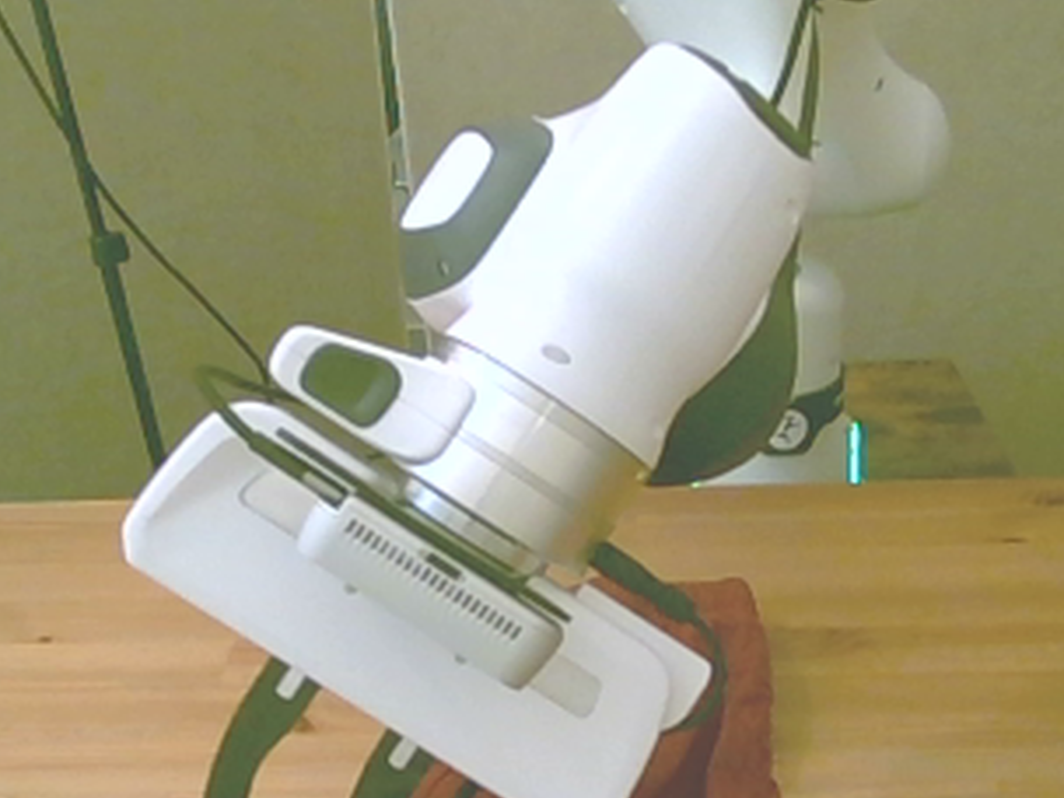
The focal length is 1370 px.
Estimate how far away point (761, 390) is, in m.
0.580
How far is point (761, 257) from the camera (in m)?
0.482
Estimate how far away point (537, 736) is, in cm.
49.3
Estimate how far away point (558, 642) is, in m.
0.493
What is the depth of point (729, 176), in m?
0.460
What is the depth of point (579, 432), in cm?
46.2
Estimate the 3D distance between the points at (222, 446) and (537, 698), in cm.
14.1
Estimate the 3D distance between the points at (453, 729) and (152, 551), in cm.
12.2
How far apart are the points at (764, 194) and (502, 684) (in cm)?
19.3
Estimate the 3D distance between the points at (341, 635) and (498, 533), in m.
0.067
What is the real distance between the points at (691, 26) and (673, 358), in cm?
25.0
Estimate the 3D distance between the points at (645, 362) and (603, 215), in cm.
5.1
